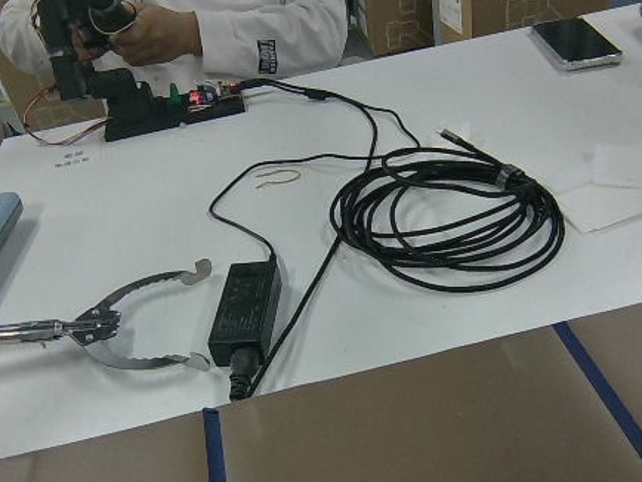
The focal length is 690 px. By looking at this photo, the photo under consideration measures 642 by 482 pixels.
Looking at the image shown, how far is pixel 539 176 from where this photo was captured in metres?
0.730

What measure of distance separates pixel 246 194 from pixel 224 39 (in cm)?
45.1

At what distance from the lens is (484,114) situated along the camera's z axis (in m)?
0.858

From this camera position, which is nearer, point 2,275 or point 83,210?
point 2,275

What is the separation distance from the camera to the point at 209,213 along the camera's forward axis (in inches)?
30.63

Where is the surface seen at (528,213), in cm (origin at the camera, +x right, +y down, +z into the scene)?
(20.4, -2.7, 67.1)

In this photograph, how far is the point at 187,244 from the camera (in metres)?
0.736

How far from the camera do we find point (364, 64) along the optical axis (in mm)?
1044

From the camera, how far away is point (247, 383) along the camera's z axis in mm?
540

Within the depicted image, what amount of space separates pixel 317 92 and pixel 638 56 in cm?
43.4

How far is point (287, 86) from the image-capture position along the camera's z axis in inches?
39.51

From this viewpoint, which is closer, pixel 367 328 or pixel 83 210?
pixel 367 328

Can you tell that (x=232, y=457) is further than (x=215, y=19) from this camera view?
No

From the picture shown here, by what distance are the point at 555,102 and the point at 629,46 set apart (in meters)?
0.189

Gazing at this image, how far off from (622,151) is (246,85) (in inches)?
20.82

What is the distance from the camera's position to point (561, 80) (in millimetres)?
898

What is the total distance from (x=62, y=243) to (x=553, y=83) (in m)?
0.634

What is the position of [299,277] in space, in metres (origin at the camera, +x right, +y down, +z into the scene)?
(-0.021, 0.035, 0.661)

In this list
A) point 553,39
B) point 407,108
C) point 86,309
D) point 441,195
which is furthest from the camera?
point 553,39

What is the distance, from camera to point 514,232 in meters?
0.654

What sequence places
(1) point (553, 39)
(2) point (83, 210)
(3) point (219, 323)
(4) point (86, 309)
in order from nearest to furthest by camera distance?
(3) point (219, 323) < (4) point (86, 309) < (2) point (83, 210) < (1) point (553, 39)

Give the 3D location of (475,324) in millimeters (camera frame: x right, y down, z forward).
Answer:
(130, 70, 573)

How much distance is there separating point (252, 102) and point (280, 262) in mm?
385
